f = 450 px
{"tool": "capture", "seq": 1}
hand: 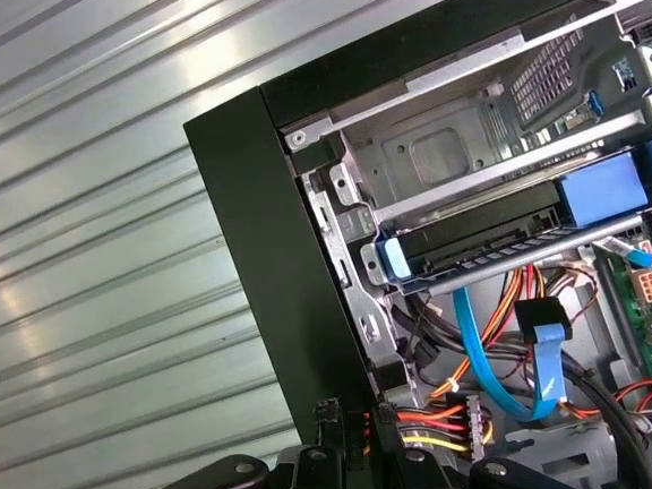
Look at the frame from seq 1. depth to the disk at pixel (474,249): 18.5 centimetres
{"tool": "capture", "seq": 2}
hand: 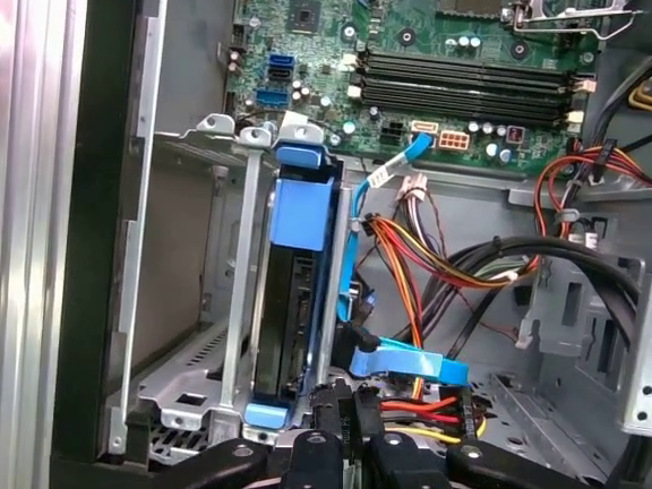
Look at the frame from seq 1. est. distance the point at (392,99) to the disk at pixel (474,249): 6.9 centimetres
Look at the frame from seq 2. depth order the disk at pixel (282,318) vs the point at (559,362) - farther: the point at (559,362)
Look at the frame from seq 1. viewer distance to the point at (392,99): 17.2 centimetres
